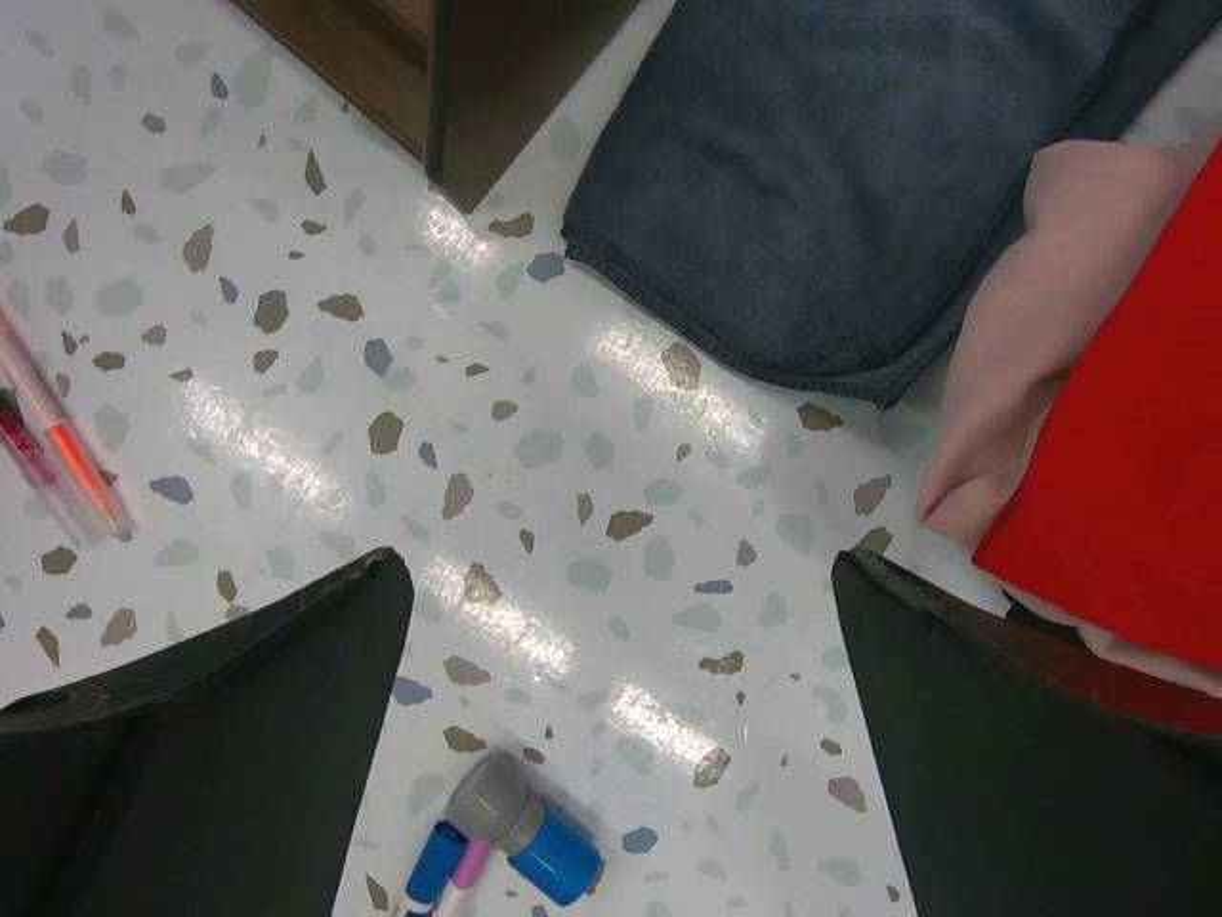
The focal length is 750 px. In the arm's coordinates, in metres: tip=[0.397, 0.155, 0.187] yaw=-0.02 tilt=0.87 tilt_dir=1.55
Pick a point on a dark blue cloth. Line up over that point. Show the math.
Dark blue cloth: at (799, 190)
Spot straight below the gripper: (624, 507)
Gap right in the image ≈ 0.071 m
Gap up in the image ≈ 0.130 m
Image right, in the arm's axes = (cos(yaw), sin(yaw)) = (cos(-0.02), sin(-0.02)) = (1.000, -0.020)
Image up, in the arm's axes = (-sin(yaw), cos(yaw)) = (0.020, 1.000)
Move = gap right × image right + gap up × image up = 0.071 × (1.000, -0.020) + 0.130 × (0.020, 1.000) = (0.074, 0.129) m
Target = tip + move = (0.397, 0.155) + (0.074, 0.129) = (0.471, 0.284) m
Distance to move = √(0.074² + 0.129²) = 0.149 m
Already lined up (within 0.02 m)? 0.149 ≥ 0.02, so no
